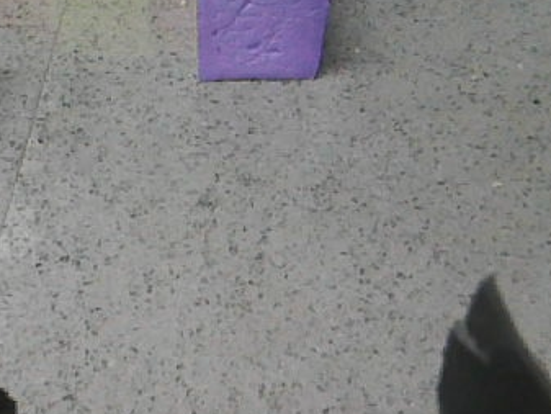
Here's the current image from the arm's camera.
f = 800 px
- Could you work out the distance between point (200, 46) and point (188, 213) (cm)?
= 8.3
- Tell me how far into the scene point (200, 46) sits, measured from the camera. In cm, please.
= 37.2
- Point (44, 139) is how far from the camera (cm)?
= 36.0
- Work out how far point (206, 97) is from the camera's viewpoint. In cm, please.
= 38.2
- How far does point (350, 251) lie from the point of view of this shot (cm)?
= 33.6
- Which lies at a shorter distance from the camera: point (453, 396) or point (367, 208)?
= point (453, 396)
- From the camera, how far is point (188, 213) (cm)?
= 34.1
